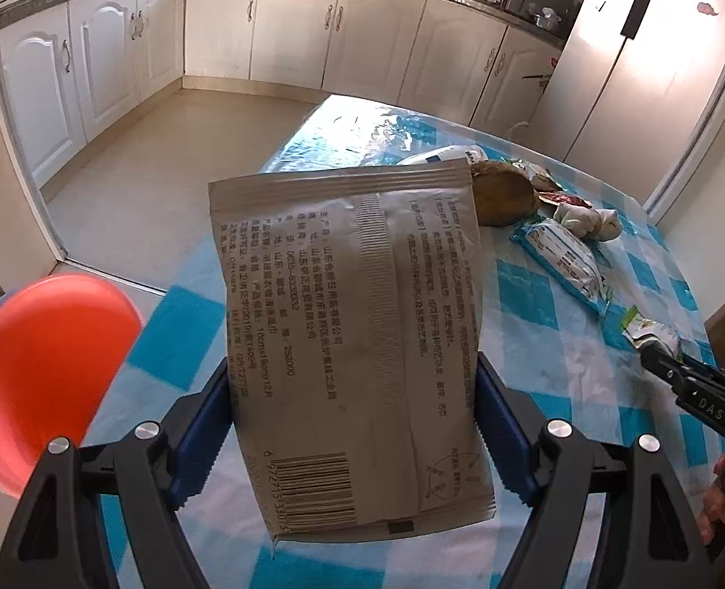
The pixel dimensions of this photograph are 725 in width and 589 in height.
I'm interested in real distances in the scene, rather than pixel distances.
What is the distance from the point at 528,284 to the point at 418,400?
0.643ft

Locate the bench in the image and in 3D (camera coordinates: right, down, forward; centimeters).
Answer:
[554,352], at (13.7, 4.4, 21.5)

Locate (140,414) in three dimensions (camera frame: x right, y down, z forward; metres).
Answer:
(-0.106, 0.060, 0.133)

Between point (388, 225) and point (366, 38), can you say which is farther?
point (366, 38)

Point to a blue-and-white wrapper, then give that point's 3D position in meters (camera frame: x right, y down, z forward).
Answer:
(563,256), at (0.177, -0.030, 0.264)

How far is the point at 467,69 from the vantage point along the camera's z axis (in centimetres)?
136.4

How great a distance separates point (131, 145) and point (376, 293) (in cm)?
158.5

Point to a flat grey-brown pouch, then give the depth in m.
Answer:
(353, 341), 0.098 m

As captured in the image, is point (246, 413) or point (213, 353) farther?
point (213, 353)

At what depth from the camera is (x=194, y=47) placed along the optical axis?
133.1 centimetres

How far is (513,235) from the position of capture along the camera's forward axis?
0.284 metres

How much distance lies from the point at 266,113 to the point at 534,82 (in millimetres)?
1376

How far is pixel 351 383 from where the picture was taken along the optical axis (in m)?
0.097

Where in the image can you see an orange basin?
[46,380]

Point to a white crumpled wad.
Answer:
(585, 223)

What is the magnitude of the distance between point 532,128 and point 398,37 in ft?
2.503

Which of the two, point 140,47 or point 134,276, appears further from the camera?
point 140,47

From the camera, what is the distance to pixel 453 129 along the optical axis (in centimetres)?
40.7

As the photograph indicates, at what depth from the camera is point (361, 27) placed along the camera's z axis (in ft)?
4.116

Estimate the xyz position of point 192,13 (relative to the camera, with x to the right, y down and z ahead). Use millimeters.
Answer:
(-887, -1447, 1159)

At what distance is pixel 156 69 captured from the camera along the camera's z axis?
120.0cm

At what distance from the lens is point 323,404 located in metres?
0.096
